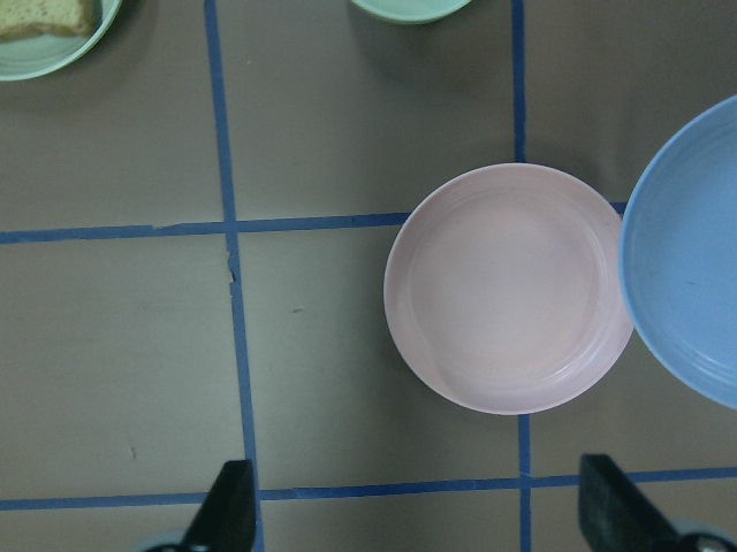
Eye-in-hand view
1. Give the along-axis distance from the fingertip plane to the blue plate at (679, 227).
10.0 inches.
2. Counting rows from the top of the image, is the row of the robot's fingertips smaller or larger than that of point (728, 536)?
Smaller.
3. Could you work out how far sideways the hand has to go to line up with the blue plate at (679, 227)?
Right: 8.6 inches.
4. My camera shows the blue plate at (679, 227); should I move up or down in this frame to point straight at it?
Up.
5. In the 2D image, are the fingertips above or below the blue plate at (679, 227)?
Below.
